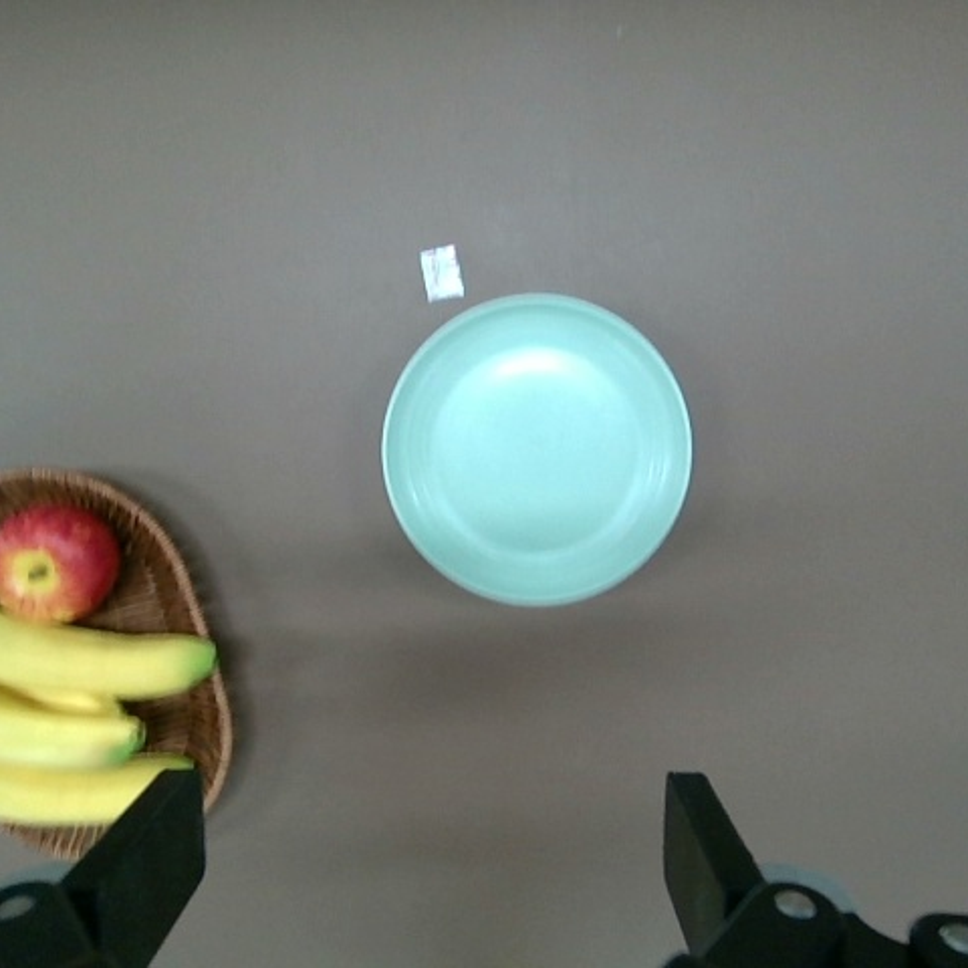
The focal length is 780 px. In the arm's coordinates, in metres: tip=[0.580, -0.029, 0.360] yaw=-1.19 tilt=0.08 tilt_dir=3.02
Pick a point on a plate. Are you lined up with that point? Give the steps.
Plate: pixel (541, 444)
Spot straight below the gripper: (492, 498)
Offset right in the picture ≈ 0.033 m
Offset up in the picture ≈ 0.034 m
Picture right, in the arm's axes = (cos(yaw), sin(yaw)) = (cos(-1.19), sin(-1.19)) = (0.372, -0.928)
Picture up, in the arm's axes = (-sin(yaw), cos(yaw)) = (0.928, 0.372)
Move = offset right · picture right + offset up · picture up = 0.033 · (0.372, -0.928) + 0.034 · (0.928, 0.372) = (0.044, -0.018) m
Target = tip + move = (0.580, -0.029) + (0.044, -0.018) = (0.624, -0.047) m
Distance to move = √(0.044² + (-0.018)²) = 0.048 m
Lined up (within 0.02 m)? 0.048 ≥ 0.02, so no
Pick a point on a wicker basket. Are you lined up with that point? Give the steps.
Wicker basket: pixel (150, 599)
Spot straight below the gripper: (492, 498)
Offset right in the picture ≈ -0.235 m
Offset up in the picture ≈ -0.066 m
Picture right, in the arm's axes = (cos(yaw), sin(yaw)) = (cos(-1.19), sin(-1.19)) = (0.372, -0.928)
Picture up, in the arm's axes = (-sin(yaw), cos(yaw)) = (0.928, 0.372)
Move = offset right · picture right + offset up · picture up = -0.235 · (0.372, -0.928) + (-0.066) · (0.928, 0.372) = (-0.149, 0.194) m
Target = tip + move = (0.580, -0.029) + (-0.149, 0.194) = (0.431, 0.165) m
Distance to move = √((-0.149)² + 0.194²) = 0.245 m
Lined up (within 0.02 m)? 0.245 ≥ 0.02, so no
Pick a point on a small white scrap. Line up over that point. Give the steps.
Small white scrap: pixel (442, 273)
Spot straight below the gripper: (492, 498)
Offset right in the picture ≈ -0.029 m
Offset up in the picture ≈ 0.147 m
Picture right, in the arm's axes = (cos(yaw), sin(yaw)) = (cos(-1.19), sin(-1.19)) = (0.372, -0.928)
Picture up, in the arm's axes = (-sin(yaw), cos(yaw)) = (0.928, 0.372)
Move = offset right · picture right + offset up · picture up = -0.029 · (0.372, -0.928) + 0.147 · (0.928, 0.372) = (0.126, 0.082) m
Target = tip + move = (0.580, -0.029) + (0.126, 0.082) = (0.706, 0.053) m
Distance to move = √(0.126² + 0.082²) = 0.150 m
Lined up before moving (within 0.02 m)? 0.150 ≥ 0.02, so no
